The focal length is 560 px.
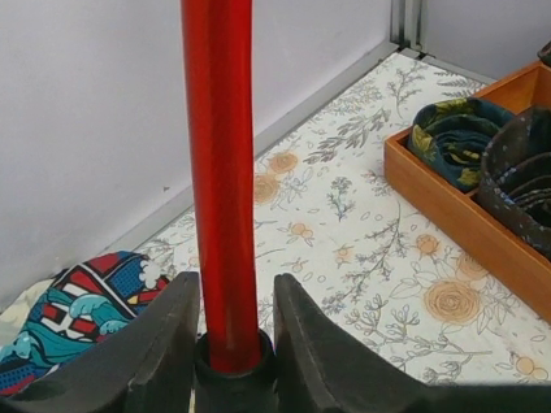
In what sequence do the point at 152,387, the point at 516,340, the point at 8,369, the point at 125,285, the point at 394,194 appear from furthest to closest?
the point at 394,194, the point at 125,285, the point at 516,340, the point at 8,369, the point at 152,387

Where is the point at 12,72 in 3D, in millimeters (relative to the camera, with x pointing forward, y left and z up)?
(381, 185, 94)

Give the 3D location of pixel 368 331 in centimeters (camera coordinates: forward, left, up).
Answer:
(41.0, -6.7, -9.1)

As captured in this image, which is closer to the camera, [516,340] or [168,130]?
[516,340]

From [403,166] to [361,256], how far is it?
3.30 inches

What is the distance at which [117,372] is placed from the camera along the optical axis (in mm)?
80

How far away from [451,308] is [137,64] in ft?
1.020

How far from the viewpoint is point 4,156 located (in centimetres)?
40.5

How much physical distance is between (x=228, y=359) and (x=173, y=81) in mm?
402

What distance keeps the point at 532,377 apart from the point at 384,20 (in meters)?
0.455

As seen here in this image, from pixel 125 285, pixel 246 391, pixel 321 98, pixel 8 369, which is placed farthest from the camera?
pixel 321 98

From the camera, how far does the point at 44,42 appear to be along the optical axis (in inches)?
15.28

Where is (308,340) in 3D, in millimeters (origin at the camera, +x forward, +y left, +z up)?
(96, -6, -23)

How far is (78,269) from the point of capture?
0.453 metres

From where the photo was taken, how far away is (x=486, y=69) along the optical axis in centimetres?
65.6

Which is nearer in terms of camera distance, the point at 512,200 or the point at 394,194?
the point at 512,200

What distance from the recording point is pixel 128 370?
3.20 inches

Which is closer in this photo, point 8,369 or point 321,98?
point 8,369

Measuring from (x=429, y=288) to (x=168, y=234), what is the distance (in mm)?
229

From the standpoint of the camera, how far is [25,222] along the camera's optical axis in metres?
0.444

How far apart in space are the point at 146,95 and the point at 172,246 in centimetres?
13.3

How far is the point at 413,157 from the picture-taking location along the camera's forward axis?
0.460m

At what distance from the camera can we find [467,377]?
1.237 feet
